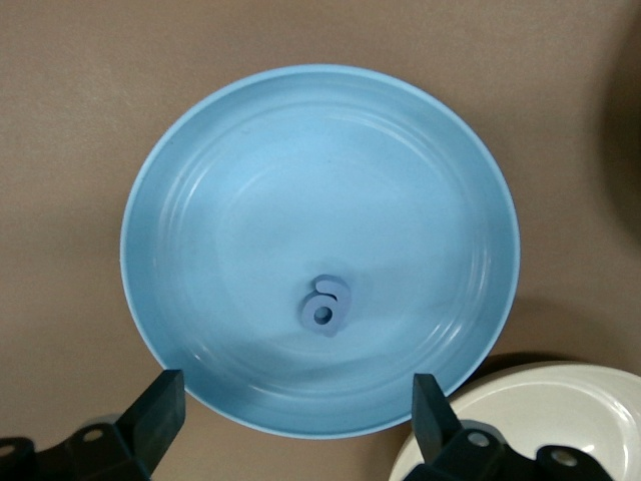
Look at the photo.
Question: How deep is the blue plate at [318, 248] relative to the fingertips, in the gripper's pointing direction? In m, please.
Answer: About 0.051m

